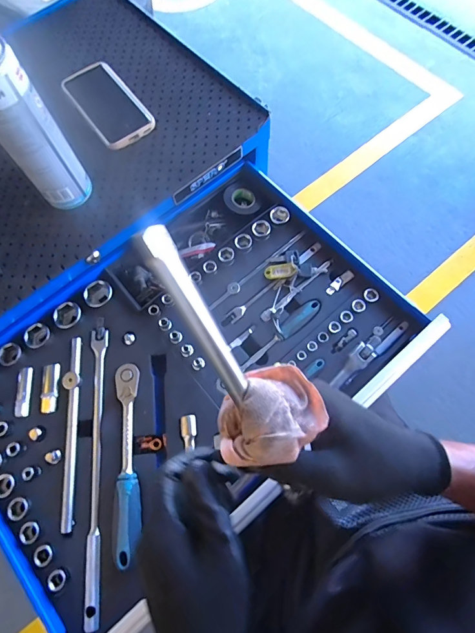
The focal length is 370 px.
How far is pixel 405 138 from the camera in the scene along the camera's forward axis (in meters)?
1.58

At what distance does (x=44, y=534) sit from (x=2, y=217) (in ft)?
1.37

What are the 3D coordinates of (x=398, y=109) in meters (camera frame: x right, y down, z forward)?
(0.700, -0.902, 1.618)

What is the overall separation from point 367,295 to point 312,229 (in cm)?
13.5

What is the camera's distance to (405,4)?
1883mm

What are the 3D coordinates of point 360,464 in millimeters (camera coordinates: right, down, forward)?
(85, 102, 257)

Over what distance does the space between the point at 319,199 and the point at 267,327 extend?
119.5 cm

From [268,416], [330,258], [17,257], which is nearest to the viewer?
[268,416]

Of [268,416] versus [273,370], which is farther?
[273,370]

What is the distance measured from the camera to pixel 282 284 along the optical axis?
54.8cm

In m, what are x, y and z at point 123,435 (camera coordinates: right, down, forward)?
(-0.149, 0.156, 0.487)

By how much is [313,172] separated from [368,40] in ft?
3.17

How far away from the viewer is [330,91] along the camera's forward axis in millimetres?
1649

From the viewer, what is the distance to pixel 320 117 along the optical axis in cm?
167.1

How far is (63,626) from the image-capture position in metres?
0.42

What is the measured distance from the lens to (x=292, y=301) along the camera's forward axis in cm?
54.4

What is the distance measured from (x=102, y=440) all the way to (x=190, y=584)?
0.27 meters

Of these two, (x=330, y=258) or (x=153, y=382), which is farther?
(x=330, y=258)

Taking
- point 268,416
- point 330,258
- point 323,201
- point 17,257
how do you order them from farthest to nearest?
1. point 323,201
2. point 330,258
3. point 17,257
4. point 268,416

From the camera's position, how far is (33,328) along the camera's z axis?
53.4 cm

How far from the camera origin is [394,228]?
1.52 m

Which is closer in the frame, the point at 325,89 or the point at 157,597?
the point at 157,597

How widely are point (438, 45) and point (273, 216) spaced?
1911 millimetres
